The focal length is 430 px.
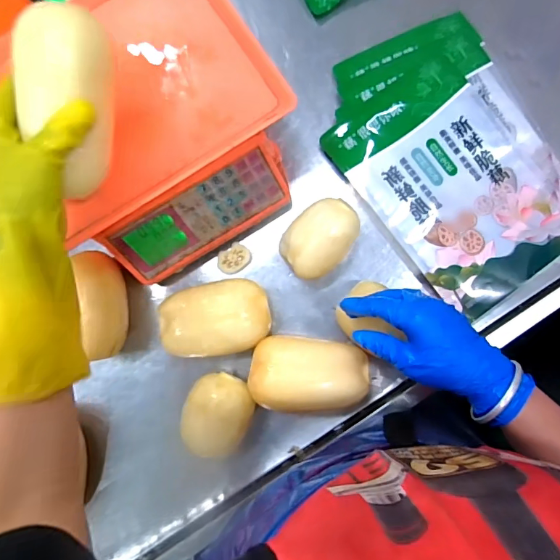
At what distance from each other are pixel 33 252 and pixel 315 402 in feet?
0.980

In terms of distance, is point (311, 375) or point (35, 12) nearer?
point (35, 12)

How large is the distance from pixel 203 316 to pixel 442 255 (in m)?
0.288

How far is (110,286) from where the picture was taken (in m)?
0.505

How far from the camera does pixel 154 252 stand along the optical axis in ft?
1.654

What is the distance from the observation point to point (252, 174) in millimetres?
483

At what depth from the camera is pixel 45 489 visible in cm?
31.5

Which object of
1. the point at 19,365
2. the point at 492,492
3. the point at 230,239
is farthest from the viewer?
the point at 230,239

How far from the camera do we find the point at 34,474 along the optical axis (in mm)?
313

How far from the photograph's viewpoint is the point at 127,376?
0.546 m

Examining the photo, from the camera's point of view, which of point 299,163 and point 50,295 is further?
point 299,163

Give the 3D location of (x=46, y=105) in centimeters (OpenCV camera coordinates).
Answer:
(-18.5, -14.1, 35.4)

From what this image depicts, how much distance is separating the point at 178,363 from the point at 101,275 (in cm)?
13.8

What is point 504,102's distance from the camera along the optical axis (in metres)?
0.496

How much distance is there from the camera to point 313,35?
0.556 meters

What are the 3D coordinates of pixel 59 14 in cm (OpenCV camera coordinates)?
(-16.9, -20.7, 33.6)

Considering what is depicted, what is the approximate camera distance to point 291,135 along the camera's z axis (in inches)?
21.58

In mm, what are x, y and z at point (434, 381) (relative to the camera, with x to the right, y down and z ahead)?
(133, 86, 363)

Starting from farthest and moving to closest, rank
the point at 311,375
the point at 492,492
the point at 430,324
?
the point at 311,375, the point at 430,324, the point at 492,492

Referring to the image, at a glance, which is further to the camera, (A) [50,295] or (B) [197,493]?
(B) [197,493]

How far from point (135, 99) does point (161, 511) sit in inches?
17.93

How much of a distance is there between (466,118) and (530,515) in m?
0.440

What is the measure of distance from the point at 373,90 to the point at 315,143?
99 mm
